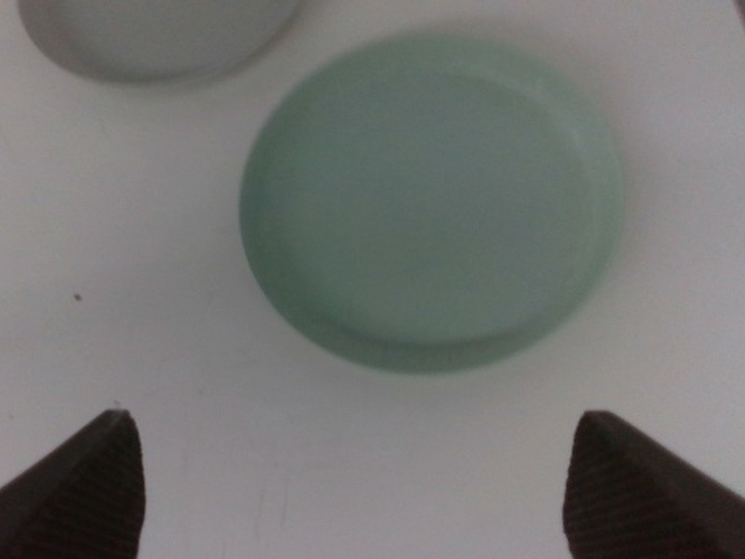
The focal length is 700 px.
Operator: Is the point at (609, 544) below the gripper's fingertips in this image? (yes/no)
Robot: Yes
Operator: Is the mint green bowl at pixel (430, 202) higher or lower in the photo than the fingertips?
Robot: Higher
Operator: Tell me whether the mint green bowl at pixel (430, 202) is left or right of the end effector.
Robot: Right
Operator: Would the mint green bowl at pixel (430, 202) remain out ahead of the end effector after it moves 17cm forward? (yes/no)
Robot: Yes
